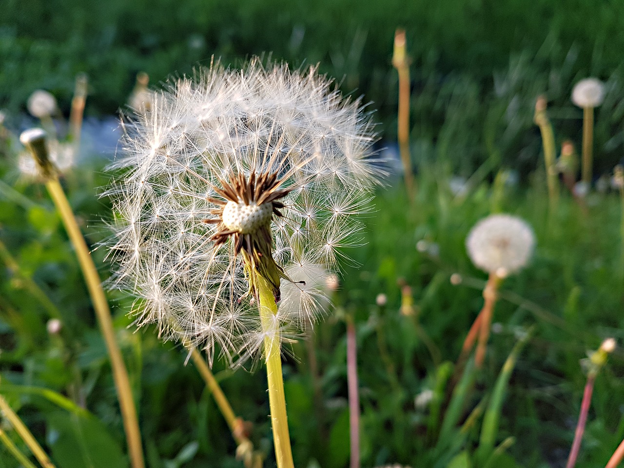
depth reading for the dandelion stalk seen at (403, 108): 20.3 inches.
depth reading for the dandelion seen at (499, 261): 15.3 inches.
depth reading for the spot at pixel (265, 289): 9.5 inches.
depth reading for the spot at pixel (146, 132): 11.2 inches.
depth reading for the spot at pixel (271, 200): 9.6 inches.
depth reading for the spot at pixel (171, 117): 11.2 inches.
